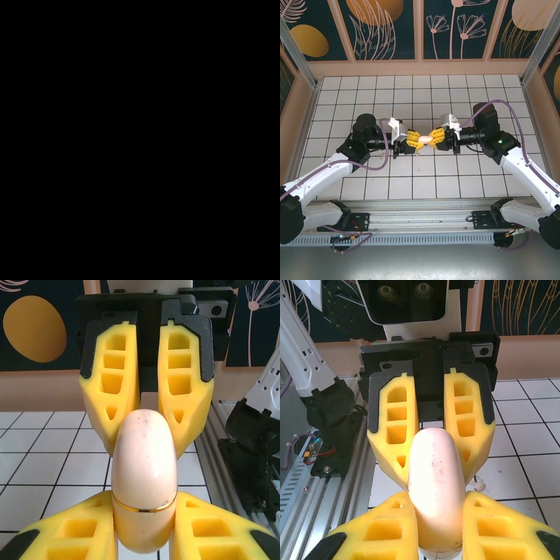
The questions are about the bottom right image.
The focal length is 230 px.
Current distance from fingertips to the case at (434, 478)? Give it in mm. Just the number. 18
